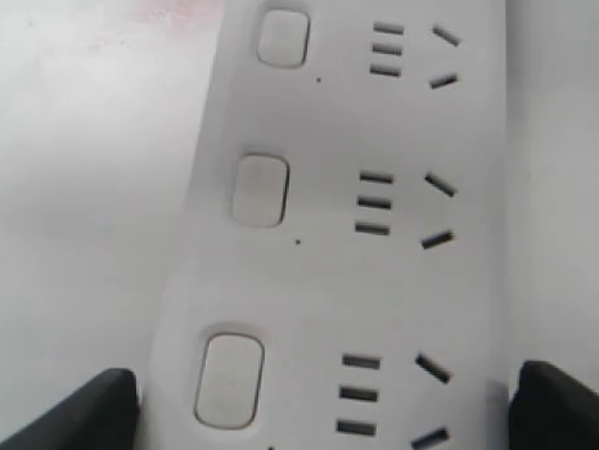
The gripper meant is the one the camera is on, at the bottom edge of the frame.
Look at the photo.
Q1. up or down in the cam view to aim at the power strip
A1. Up

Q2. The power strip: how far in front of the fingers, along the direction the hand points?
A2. 1.0 centimeters

